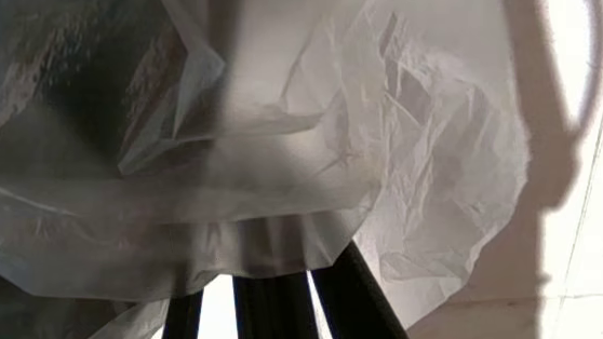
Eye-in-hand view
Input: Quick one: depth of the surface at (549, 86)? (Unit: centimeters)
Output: 41.8
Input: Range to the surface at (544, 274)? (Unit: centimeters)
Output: 48.0
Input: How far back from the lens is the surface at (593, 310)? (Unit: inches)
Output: 19.7
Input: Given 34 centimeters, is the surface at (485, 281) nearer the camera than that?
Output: no
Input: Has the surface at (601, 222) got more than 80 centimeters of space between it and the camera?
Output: no
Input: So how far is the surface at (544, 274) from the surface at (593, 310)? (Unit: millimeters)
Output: 52
